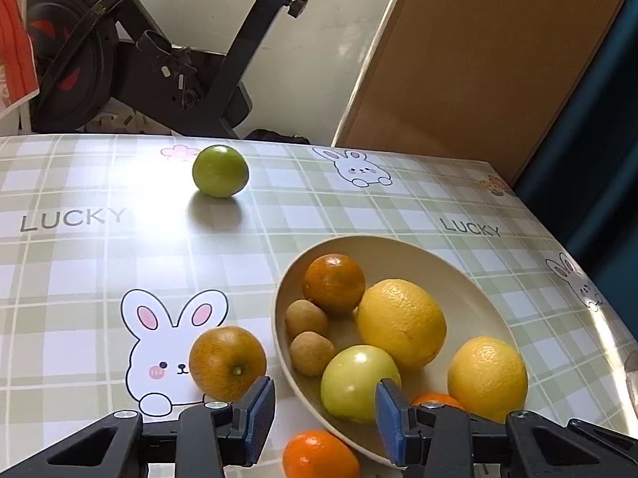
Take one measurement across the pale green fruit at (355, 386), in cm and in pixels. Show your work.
True size ~ 4.6 cm
Edges: (334, 417), (381, 349)
Apparent size = sqrt((381 - 334)**2 + (417 - 349)**2) = 83 px
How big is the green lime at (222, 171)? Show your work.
True size ~ 4.9 cm
Edges: (191, 171), (249, 171)
Apparent size = 249 - 191 = 58 px
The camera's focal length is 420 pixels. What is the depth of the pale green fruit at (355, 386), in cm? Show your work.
Depth = focal length * true size / apparent size = 420 * 4.6 / 83 = 23.3 cm
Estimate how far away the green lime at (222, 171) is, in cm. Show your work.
Depth = focal length * true size / apparent size = 420 * 4.9 / 58 = 35.5 cm
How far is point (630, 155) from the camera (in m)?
0.465
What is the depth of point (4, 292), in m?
0.217
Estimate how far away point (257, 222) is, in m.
0.344
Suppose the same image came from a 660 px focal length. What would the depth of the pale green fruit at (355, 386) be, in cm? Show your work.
Depth = focal length * true size / apparent size = 660 * 4.6 / 83 = 36.6 cm
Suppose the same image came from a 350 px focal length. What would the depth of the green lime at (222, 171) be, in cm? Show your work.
Depth = focal length * true size / apparent size = 350 * 4.9 / 58 = 29.6 cm
